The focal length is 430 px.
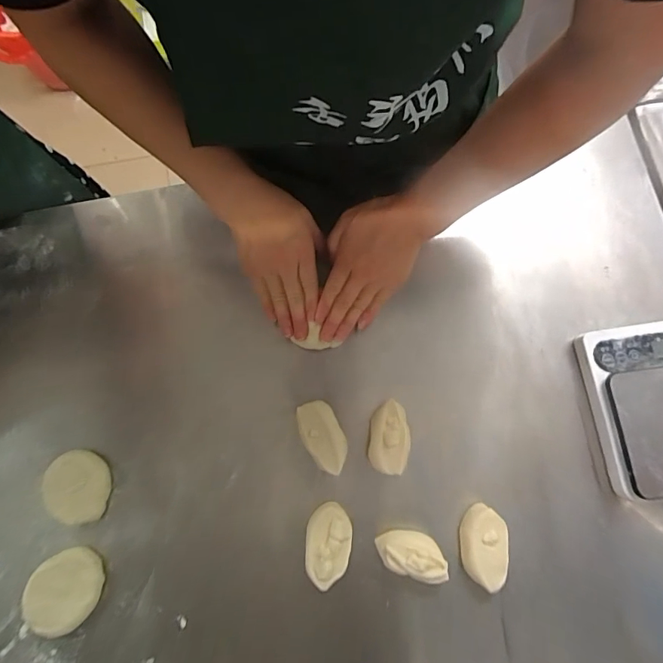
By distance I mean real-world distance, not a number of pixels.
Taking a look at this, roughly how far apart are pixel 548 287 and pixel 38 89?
1.555m

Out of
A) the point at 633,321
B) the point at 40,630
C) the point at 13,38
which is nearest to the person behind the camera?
the point at 40,630

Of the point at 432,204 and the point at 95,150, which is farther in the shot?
the point at 95,150

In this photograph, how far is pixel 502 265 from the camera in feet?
1.647

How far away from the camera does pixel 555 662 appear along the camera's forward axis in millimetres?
421

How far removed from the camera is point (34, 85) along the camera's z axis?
1.300 metres

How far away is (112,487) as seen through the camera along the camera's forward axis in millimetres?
448

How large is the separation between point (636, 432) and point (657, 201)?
0.915ft

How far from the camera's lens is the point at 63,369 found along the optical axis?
523mm

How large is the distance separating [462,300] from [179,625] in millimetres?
446

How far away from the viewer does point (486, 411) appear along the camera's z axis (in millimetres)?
469

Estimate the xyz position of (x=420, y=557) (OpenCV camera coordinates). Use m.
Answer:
(0.083, 0.211, 0.403)

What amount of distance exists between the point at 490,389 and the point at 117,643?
0.454m

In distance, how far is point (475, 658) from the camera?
0.414 metres

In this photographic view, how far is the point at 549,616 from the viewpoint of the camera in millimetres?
433

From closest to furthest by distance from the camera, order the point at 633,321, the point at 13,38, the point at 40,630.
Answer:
1. the point at 40,630
2. the point at 633,321
3. the point at 13,38

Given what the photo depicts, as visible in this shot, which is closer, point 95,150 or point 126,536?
point 126,536

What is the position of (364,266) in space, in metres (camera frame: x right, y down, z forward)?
(0.034, -0.068, 0.449)

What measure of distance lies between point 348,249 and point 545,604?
413 mm

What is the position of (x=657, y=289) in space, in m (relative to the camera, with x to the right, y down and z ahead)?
(0.372, -0.048, 0.492)

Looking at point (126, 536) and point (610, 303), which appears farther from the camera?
point (610, 303)

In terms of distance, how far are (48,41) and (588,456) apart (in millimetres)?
618

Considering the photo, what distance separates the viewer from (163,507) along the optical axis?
0.446 m
